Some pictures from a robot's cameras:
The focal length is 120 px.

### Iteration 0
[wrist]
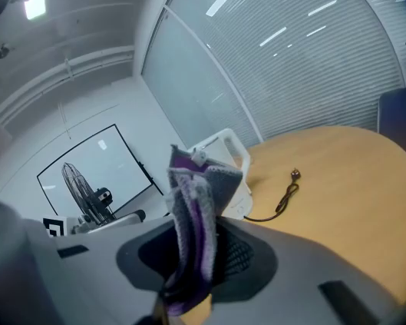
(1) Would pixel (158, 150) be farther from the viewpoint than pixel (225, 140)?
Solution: yes
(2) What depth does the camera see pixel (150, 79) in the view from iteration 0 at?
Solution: Looks like 1.27 m.
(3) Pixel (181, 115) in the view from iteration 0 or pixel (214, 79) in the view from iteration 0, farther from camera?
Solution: I think pixel (181, 115) in the view from iteration 0.

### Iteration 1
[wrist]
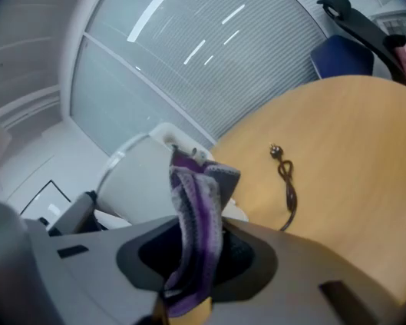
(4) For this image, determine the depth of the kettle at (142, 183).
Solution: 0.13 m or so.
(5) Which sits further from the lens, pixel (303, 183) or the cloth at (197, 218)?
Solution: I think pixel (303, 183).

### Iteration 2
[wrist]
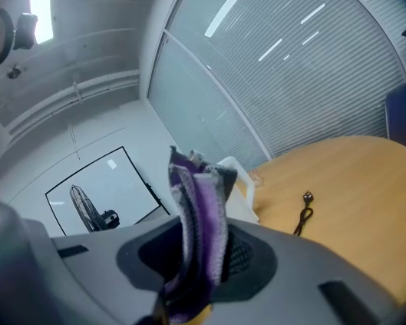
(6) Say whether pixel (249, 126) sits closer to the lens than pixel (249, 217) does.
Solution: no
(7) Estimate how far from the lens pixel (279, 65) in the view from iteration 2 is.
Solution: Roughly 0.46 m from the viewpoint.
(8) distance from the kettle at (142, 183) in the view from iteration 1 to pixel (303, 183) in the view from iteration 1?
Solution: roughly 0.28 m
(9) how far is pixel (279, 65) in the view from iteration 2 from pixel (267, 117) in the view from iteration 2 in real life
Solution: ~0.33 m
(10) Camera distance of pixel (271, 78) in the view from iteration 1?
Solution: About 0.52 m.
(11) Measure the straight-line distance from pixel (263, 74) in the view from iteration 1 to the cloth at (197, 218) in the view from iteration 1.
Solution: ~0.78 m
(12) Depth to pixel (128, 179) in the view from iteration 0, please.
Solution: About 1.20 m from the camera.
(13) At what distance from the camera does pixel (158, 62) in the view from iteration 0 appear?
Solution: Around 1.02 m.
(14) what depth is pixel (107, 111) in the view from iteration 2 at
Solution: That's 1.43 m.
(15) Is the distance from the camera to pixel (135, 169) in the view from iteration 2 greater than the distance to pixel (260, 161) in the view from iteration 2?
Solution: yes
